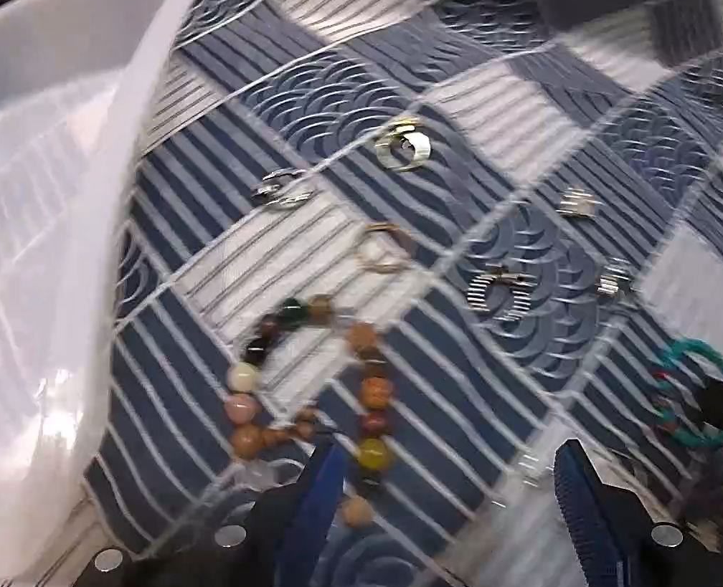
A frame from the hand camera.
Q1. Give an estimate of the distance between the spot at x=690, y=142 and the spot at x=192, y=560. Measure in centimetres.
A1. about 33.5 cm

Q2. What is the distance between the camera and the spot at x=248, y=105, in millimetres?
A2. about 210 mm

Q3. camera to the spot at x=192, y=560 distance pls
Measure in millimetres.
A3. about 66 mm

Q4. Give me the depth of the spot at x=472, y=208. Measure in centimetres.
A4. about 19.1 cm

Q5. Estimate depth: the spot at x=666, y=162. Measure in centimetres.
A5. about 22.5 cm

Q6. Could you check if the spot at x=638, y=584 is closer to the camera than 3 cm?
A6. nope

